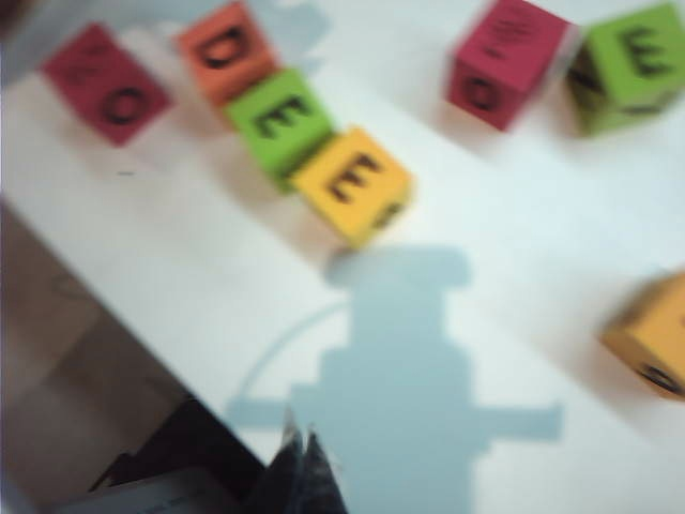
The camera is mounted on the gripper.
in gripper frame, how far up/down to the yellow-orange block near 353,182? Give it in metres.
Down by 0.026 m.
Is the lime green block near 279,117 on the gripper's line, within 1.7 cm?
Nope.
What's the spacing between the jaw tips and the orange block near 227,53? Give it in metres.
About 0.269 m.
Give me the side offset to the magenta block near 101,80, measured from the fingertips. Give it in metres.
Left by 0.155 m.
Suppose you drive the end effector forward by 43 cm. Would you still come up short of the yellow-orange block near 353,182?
Nope.
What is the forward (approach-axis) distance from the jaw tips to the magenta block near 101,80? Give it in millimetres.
About 259 mm.
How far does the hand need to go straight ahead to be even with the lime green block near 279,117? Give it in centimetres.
About 22.6 cm.
